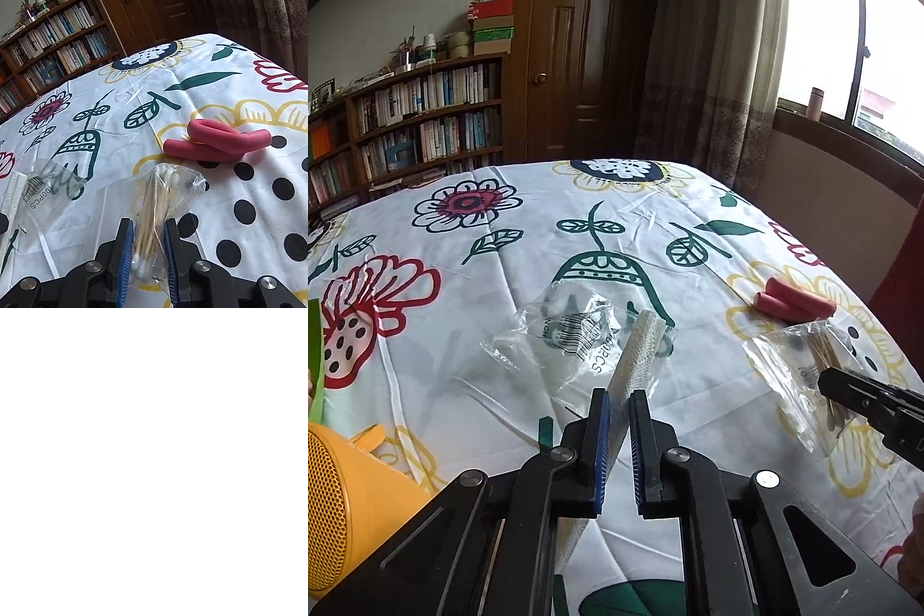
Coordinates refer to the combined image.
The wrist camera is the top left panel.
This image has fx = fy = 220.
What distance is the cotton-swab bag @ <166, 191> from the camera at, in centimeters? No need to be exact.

roughly 13cm

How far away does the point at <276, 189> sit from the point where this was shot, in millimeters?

roughly 144mm

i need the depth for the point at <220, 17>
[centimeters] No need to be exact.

roughly 133cm

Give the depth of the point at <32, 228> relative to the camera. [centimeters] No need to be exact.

roughly 20cm

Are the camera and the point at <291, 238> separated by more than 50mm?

yes

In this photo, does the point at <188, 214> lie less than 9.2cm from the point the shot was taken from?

no

